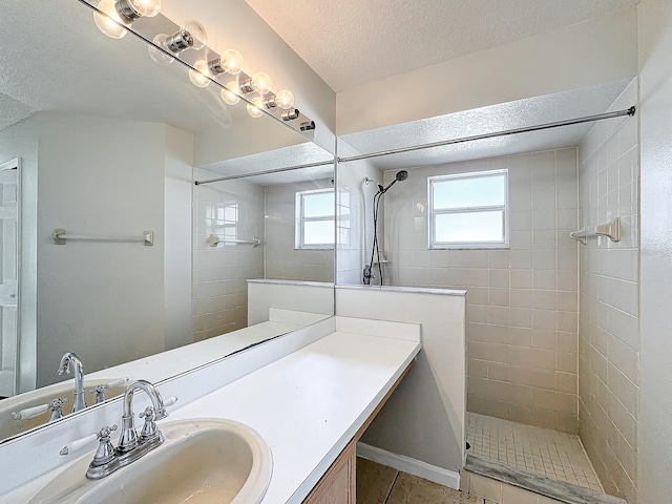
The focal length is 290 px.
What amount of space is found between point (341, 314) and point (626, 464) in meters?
1.58

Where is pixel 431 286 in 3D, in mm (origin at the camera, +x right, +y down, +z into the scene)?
(887, 319, 2730)

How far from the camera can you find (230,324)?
1.32 m

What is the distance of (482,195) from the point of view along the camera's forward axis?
8.59 feet

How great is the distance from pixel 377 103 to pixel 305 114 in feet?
1.63

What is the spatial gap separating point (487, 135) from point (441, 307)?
0.99m

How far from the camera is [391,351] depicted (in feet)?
5.09

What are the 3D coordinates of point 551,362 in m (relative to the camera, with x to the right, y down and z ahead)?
(1.72, 0.88, 2.32)

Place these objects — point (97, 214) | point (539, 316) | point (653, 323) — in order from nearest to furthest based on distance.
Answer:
point (97, 214) < point (653, 323) < point (539, 316)

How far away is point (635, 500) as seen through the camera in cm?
129

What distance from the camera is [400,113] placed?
71.5 inches

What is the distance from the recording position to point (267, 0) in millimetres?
1326

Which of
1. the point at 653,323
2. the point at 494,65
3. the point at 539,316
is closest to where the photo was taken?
the point at 653,323

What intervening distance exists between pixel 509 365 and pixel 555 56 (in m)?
2.21

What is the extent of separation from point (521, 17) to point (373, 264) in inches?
75.3

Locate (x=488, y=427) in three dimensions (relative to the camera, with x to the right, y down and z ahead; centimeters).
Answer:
(122, 141, 234)

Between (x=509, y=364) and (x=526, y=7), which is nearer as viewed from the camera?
(x=526, y=7)

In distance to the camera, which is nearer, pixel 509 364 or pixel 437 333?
pixel 437 333

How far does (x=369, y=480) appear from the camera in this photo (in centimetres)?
168

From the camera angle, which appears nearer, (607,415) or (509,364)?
(607,415)

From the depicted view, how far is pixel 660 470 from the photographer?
1.12 meters

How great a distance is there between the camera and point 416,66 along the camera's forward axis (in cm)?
174

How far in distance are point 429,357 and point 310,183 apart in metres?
1.31
